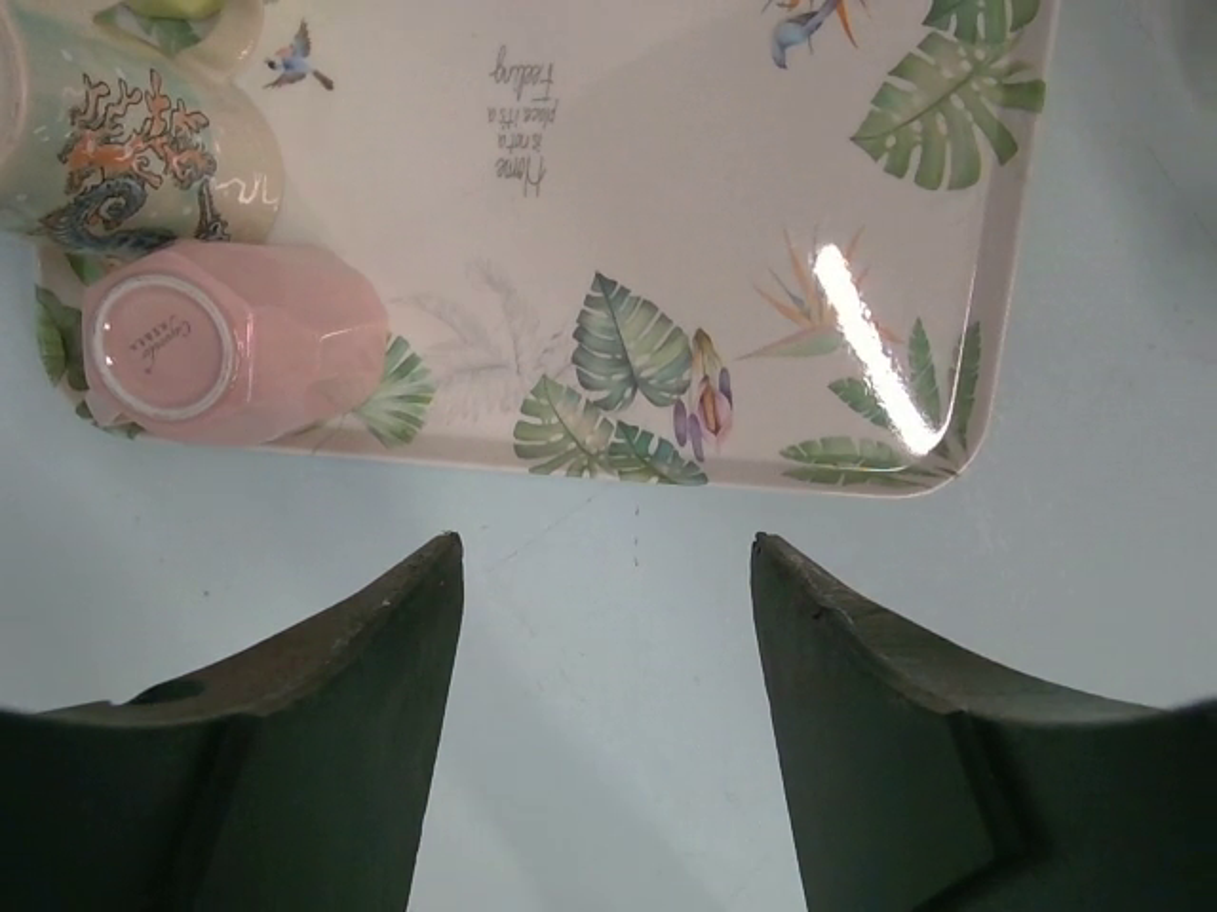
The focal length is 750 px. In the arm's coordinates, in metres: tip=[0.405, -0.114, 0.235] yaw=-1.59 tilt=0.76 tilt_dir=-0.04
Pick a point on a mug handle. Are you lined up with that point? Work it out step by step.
Mug handle: pixel (225, 48)
Spot straight below the gripper: (604, 442)
Error right in the image: about -0.164 m
Error up in the image: about 0.178 m
Image right, in the arm's axes = (cos(yaw), sin(yaw)) = (cos(-1.59), sin(-1.59)) = (-0.019, -1.000)
Image up, in the arm's axes = (-sin(yaw), cos(yaw)) = (1.000, -0.019)
Move = error right * image right + error up * image up = -0.164 * (-0.019, -1.000) + 0.178 * (1.000, -0.019) = (0.181, 0.161) m
Goal = tip + move = (0.405, -0.114) + (0.181, 0.161) = (0.586, 0.047) m
Distance to move = sqrt(0.181^2 + 0.161^2) = 0.242 m
Lined up (within 0.02 m)? 0.242 >= 0.02, so no
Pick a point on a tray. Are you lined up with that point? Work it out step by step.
Tray: pixel (677, 246)
Spot straight below the gripper: (604, 442)
Error right in the image: about 0.036 m
Error up in the image: about 0.093 m
Image right, in the arm's axes = (cos(yaw), sin(yaw)) = (cos(-1.59), sin(-1.59)) = (-0.019, -1.000)
Image up, in the arm's axes = (-sin(yaw), cos(yaw)) = (1.000, -0.019)
Move = error right * image right + error up * image up = 0.036 * (-0.019, -1.000) + 0.093 * (1.000, -0.019) = (0.092, -0.038) m
Goal = tip + move = (0.405, -0.114) + (0.092, -0.038) = (0.497, -0.152) m
Distance to move = sqrt(0.092^2 + (-0.038)^2) = 0.100 m
Lined up (within 0.02 m)? 0.100 >= 0.02, so no
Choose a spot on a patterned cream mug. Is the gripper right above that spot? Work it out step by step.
Patterned cream mug: pixel (134, 147)
Spot straight below the gripper: (604, 442)
Error right in the image: about -0.156 m
Error up in the image: about 0.111 m
Image right, in the arm's axes = (cos(yaw), sin(yaw)) = (cos(-1.59), sin(-1.59)) = (-0.019, -1.000)
Image up, in the arm's axes = (-sin(yaw), cos(yaw)) = (1.000, -0.019)
Move = error right * image right + error up * image up = -0.156 * (-0.019, -1.000) + 0.111 * (1.000, -0.019) = (0.114, 0.154) m
Goal = tip + move = (0.405, -0.114) + (0.114, 0.154) = (0.519, 0.040) m
Distance to move = sqrt(0.114^2 + 0.154^2) = 0.192 m
Lined up (within 0.02 m)? 0.192 >= 0.02, so no
